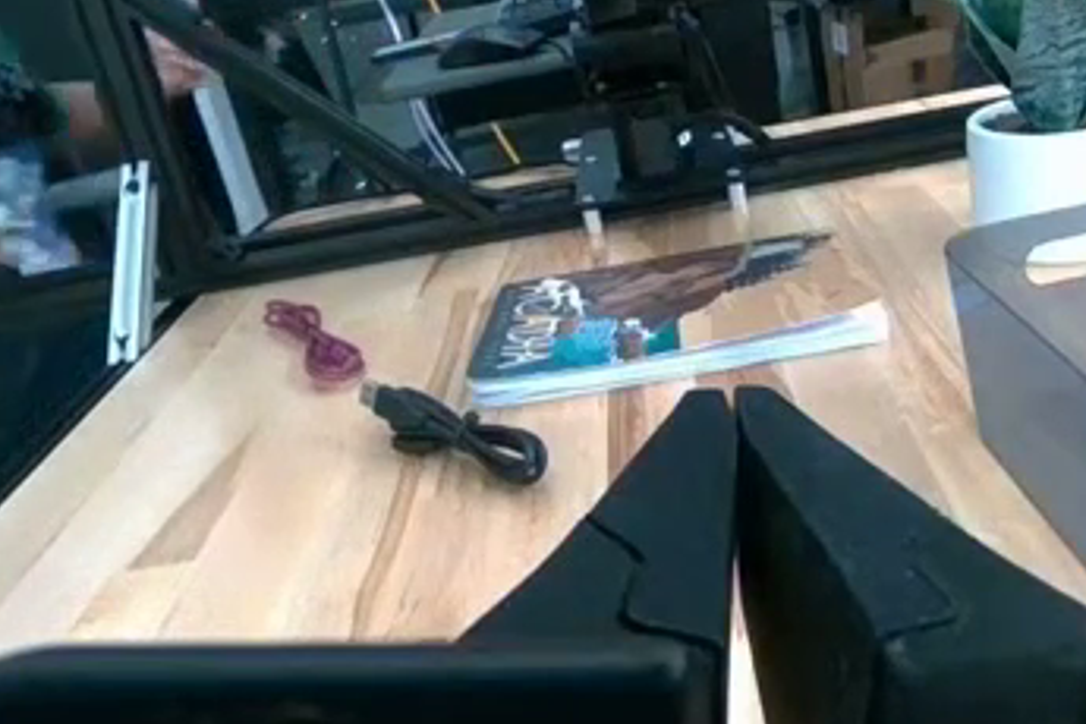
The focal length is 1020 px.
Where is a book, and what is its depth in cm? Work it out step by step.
Location: (766, 300)
Opposite edges: (473, 352), (870, 283)
Apparent size = √((870 − 473)² + (352 − 283)²) = 403 px
True size ≈ 22.2 cm
Depth = focal length × true size / apparent size = 1020 × 22.2 / 403 = 56.2 cm
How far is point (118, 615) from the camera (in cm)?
40.9
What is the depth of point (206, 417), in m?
0.562
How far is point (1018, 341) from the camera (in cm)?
34.7
